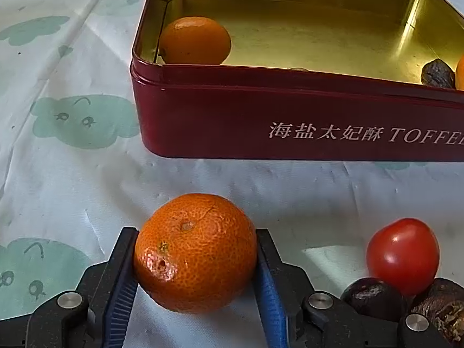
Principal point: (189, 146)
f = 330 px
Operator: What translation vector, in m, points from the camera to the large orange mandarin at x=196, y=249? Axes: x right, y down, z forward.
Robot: 0.001, 0.029, 0.094
